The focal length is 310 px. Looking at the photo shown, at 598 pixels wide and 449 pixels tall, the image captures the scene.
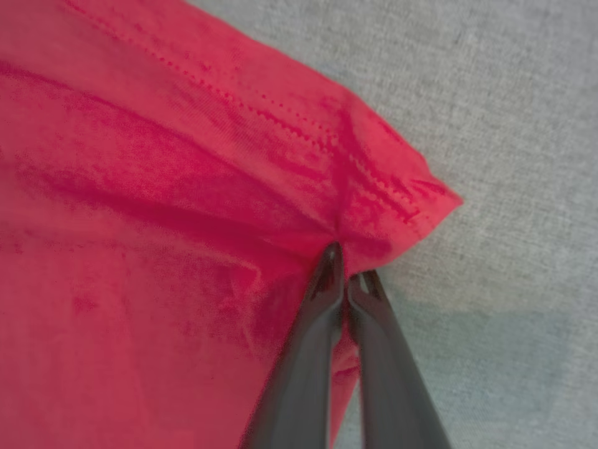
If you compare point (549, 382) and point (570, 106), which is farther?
point (549, 382)

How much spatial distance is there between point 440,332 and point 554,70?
7.3 centimetres

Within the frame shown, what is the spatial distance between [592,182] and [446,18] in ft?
0.185

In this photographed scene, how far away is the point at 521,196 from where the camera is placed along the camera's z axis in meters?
0.072

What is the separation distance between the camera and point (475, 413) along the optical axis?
9.0cm

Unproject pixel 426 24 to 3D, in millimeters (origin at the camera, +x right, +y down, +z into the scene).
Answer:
(30, -48, 69)

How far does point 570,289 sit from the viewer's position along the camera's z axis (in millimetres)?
78

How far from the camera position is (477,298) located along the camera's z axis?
80 millimetres

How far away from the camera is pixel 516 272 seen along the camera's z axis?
7.7 cm

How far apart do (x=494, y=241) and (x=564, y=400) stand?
0.065m

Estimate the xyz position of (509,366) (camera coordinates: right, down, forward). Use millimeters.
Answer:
(64, 43, 85)

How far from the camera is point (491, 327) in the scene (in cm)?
8.2

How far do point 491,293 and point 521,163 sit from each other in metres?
0.036

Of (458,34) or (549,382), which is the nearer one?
(458,34)

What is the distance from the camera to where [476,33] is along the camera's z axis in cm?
6.4

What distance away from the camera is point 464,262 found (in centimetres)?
7.7

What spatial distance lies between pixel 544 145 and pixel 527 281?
3.7 centimetres

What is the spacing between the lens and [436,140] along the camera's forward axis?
0.233 feet

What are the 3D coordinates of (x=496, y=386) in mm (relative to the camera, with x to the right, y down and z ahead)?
(61, 51, 87)
